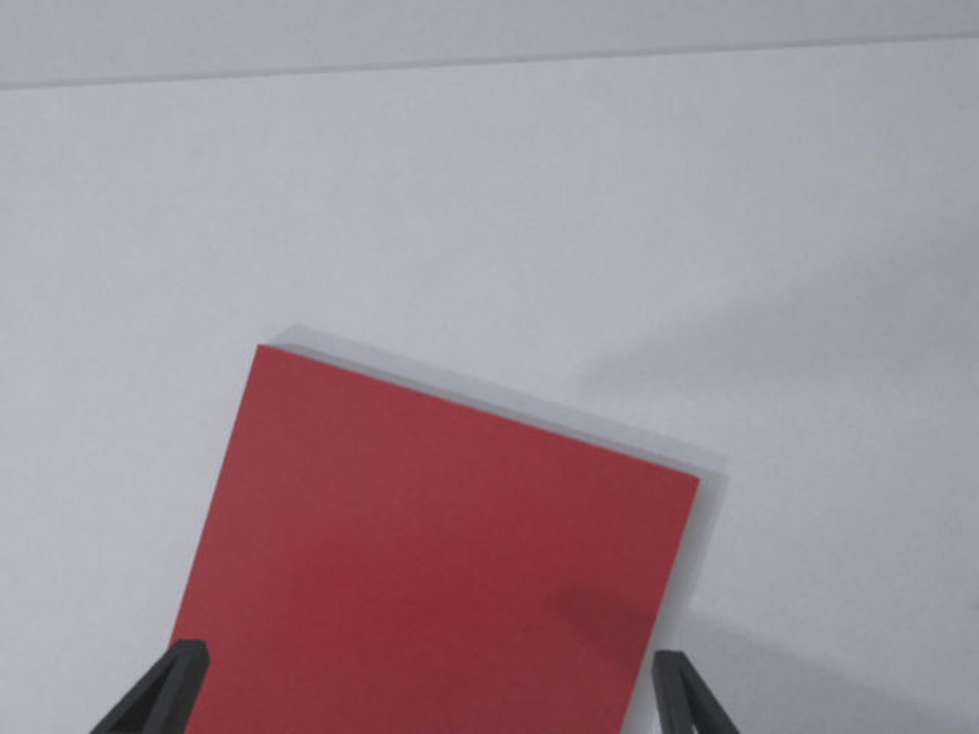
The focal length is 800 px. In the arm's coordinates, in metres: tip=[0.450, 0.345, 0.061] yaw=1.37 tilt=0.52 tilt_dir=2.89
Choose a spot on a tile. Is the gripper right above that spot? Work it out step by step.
Tile: pixel (421, 566)
Where the gripper would land: (442, 571)
Gap right in the image ≈ -0.004 m
Gap up in the image ≈ 0.001 m
Image right, in the arm's axes = (cos(yaw), sin(yaw)) = (cos(1.37), sin(1.37)) = (0.199, 0.980)
Image up, in the arm's axes = (-sin(yaw), cos(yaw)) = (-0.980, 0.199)
Move = gap right · image right + gap up · image up = -0.004 · (0.199, 0.980) + 0.001 · (-0.980, 0.199) = (-0.002, -0.004) m
Target = tip + move = (0.450, 0.345) + (-0.002, -0.004) = (0.448, 0.341) m
Length of the move = √((-0.002)² + (-0.004)²) = 0.004 m
Lined up (within 0.02 m)? 0.004 < 0.02, so yes
